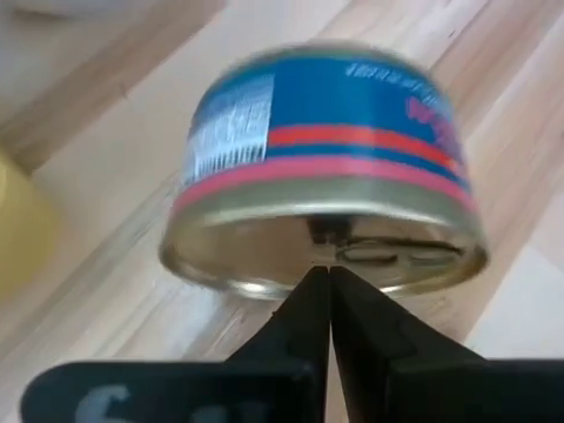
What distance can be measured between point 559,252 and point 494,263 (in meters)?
0.029

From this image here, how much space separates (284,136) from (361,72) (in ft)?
0.073

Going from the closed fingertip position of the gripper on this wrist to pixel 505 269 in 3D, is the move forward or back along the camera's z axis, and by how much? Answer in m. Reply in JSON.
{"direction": "forward", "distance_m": 0.039}

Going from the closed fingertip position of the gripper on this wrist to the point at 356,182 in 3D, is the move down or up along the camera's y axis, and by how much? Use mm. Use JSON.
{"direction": "up", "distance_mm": 25}

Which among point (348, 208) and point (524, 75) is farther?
point (524, 75)

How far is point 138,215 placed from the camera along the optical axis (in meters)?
0.154

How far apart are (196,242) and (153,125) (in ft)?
0.309

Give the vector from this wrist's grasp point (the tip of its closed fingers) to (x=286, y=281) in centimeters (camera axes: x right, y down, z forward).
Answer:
(-1.3, 0.2, 1.1)

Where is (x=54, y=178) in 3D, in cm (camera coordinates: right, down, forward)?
(-9.3, -1.4, 15.8)

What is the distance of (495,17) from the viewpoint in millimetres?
188

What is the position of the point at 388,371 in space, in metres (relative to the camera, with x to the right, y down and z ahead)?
(0.017, 0.025, 0.058)

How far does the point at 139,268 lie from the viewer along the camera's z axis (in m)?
0.147

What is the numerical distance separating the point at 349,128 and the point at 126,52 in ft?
0.479

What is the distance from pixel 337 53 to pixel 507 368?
68 mm

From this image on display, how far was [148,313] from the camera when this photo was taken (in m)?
0.142

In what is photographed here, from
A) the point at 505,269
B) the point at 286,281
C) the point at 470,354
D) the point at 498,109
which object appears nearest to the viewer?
the point at 470,354

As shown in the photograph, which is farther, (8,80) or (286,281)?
(8,80)

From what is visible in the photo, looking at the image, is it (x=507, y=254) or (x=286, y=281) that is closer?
(x=286, y=281)

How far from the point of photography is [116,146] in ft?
0.535

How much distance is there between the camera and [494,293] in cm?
14.5

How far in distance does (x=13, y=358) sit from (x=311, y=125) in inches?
5.40

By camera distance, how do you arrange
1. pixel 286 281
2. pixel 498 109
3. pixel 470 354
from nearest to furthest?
pixel 470 354 < pixel 286 281 < pixel 498 109

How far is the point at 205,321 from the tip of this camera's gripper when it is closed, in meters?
0.058

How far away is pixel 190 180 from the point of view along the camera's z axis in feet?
0.278

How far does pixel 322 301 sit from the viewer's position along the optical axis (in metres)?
0.081

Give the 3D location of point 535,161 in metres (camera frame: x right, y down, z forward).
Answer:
(0.112, -0.022, 0.163)

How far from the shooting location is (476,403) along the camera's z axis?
0.036 m
